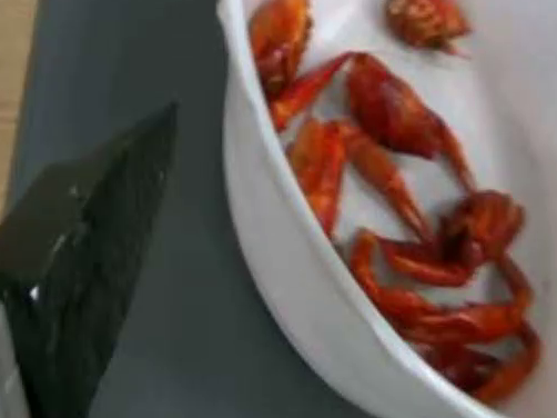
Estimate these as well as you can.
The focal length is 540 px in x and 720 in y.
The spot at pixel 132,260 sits 0.110 m from the camera.
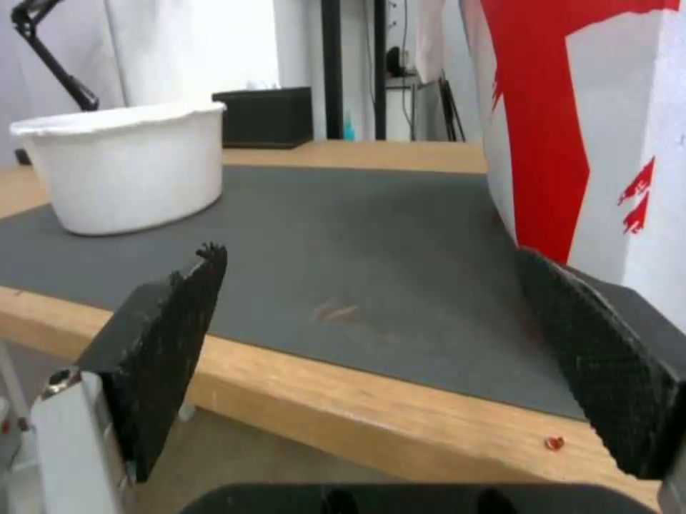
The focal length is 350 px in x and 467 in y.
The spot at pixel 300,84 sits 0.974 m from the camera.
